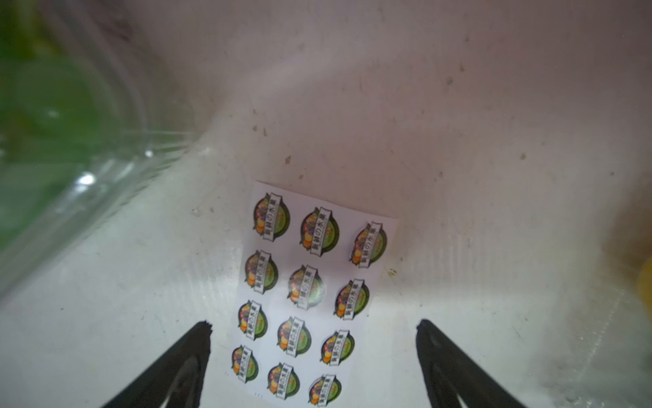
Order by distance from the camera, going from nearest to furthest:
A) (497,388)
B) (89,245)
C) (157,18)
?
1. (497,388)
2. (157,18)
3. (89,245)

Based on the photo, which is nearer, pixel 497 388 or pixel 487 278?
pixel 497 388

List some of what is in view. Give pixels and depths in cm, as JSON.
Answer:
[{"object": "sticker sheet", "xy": [310, 279], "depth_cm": 12.6}]

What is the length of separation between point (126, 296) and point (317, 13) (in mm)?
174

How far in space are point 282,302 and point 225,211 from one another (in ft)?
0.187

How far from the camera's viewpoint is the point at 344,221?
11.6 centimetres

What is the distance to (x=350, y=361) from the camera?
0.447ft

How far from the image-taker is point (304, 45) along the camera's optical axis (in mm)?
98

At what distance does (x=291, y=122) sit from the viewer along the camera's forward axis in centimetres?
10.6

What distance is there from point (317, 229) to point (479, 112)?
0.289 ft

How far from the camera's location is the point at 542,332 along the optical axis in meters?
0.120

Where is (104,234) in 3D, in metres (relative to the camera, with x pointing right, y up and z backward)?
(-0.117, -0.016, -0.127)

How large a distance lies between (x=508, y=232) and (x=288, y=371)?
0.142 meters

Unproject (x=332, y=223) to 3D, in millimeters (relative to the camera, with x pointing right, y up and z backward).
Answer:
(9, -9, -117)

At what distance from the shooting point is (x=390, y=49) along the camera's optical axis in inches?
3.76

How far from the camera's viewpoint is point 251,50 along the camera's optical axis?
100 millimetres

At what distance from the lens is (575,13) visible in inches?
3.45

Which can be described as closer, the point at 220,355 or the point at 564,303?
the point at 564,303
